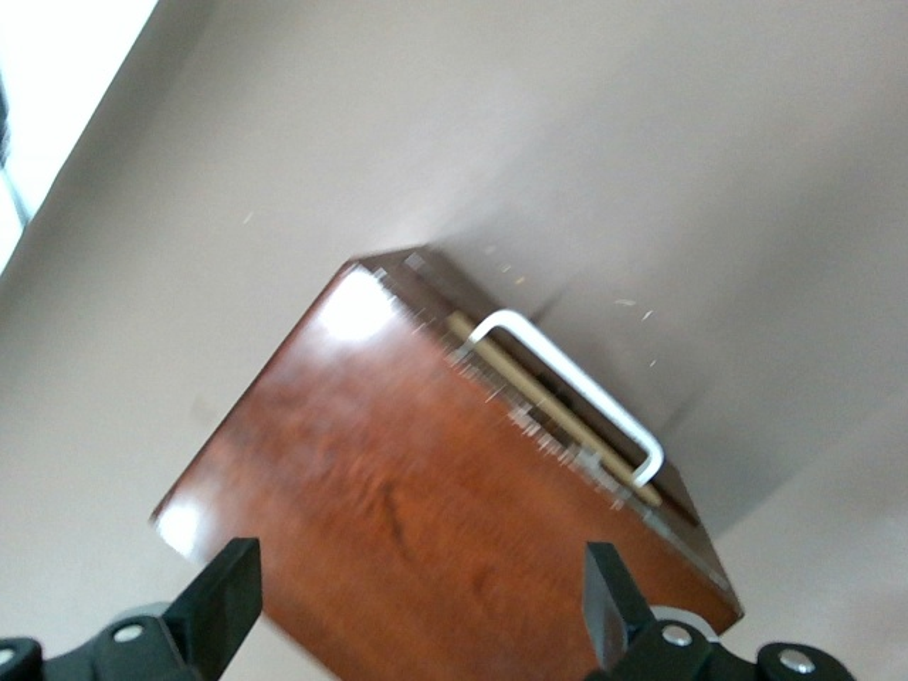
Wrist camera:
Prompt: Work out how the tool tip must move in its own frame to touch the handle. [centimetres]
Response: right by 4.5 cm, up by 6.1 cm, forward by 22.8 cm

